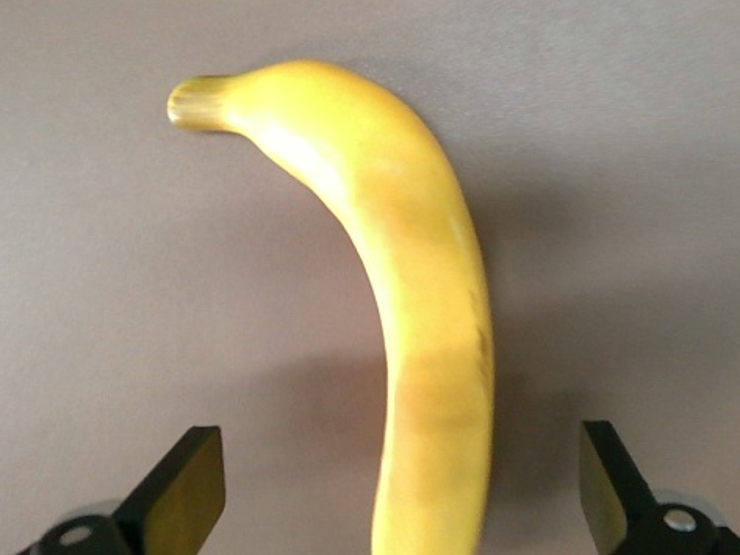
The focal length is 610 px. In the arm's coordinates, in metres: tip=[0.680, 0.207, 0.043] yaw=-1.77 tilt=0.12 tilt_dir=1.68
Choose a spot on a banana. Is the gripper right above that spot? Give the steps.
Banana: pixel (324, 122)
Where the gripper would land: (411, 420)
Gap right in the image ≈ -0.025 m
Gap up in the image ≈ 0.086 m
Image right, in the arm's axes = (cos(yaw), sin(yaw)) = (cos(-1.77), sin(-1.77)) = (-0.198, -0.980)
Image up, in the arm's axes = (-sin(yaw), cos(yaw)) = (0.980, -0.198)
Move = gap right · image right + gap up · image up = -0.025 · (-0.198, -0.980) + 0.086 · (0.980, -0.198) = (0.089, 0.007) m
New position = tip + move = (0.680, 0.207) + (0.089, 0.007) = (0.769, 0.214) m
Distance to move = √(0.089² + 0.007²) = 0.089 m
Lined up (within 0.02 m)? 0.089 ≥ 0.02, so no
